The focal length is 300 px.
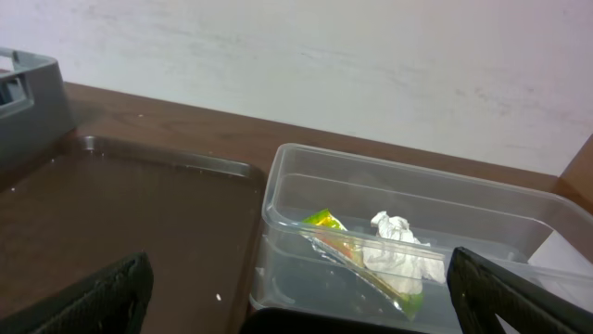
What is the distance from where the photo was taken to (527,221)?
0.340 metres

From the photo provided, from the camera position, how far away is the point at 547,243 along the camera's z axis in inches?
12.85

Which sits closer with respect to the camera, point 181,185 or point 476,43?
point 181,185

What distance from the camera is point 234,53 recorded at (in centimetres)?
55.9

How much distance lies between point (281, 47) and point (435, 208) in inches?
15.01

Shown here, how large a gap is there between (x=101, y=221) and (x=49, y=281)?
76mm

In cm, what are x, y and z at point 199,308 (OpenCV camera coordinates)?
(-7.9, 11.9, 25.0)

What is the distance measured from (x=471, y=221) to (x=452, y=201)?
0.041 m

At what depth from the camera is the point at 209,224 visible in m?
0.334

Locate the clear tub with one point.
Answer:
(296, 186)

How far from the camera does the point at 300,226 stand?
210 millimetres

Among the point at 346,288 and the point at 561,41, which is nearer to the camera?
the point at 346,288

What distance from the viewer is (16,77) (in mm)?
360

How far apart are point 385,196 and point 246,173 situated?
0.643ft

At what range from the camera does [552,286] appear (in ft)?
0.758

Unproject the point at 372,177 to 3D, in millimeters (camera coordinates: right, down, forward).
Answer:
(86, 13, 327)

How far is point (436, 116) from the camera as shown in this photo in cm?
58.6
